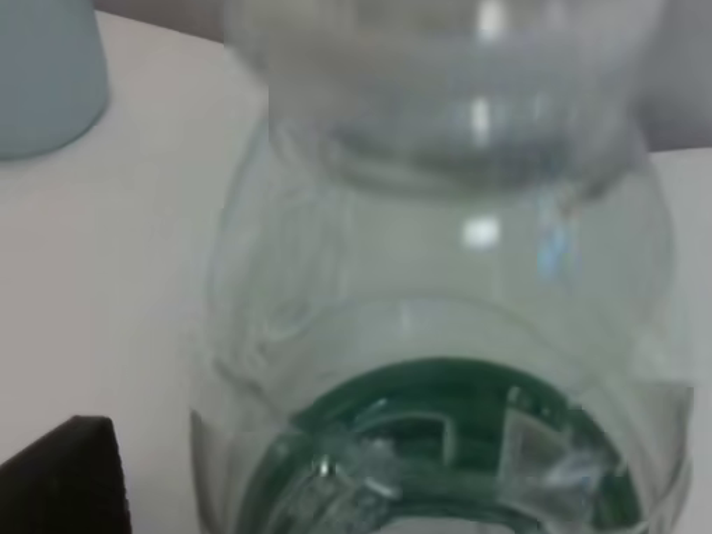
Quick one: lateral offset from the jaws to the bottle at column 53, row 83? Roughly 5.5 inches left.
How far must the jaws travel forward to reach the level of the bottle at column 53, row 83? About 8.0 inches along the axis.
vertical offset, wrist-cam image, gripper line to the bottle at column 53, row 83 Just 1.0 inches up.
